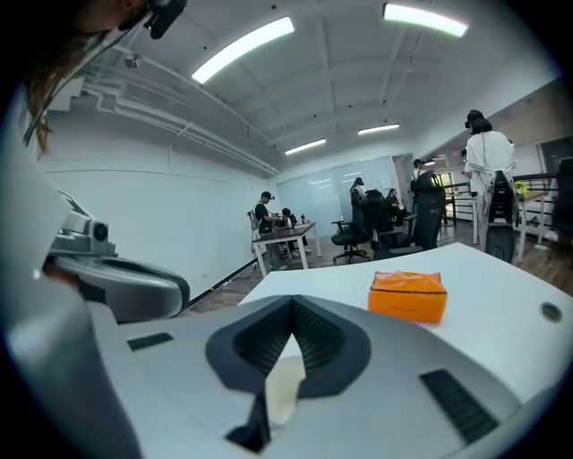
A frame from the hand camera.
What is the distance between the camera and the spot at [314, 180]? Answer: It's 460 cm away.
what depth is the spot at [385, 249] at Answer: Close to 130 cm.
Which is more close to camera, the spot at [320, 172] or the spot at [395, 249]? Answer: That's the spot at [395, 249].
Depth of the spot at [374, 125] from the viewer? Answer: Around 356 cm.
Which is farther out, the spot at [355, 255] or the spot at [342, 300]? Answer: The spot at [355, 255] is deeper.
